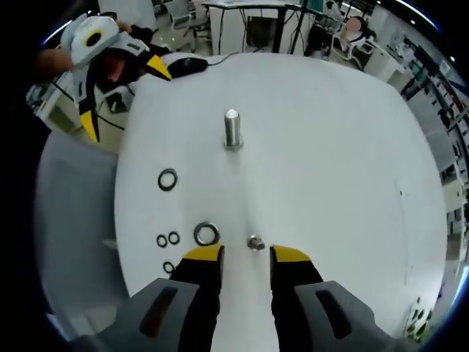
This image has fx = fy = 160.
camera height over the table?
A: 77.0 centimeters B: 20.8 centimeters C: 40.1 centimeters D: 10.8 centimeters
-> B
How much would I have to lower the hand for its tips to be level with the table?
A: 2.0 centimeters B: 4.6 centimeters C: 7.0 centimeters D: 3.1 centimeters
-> C
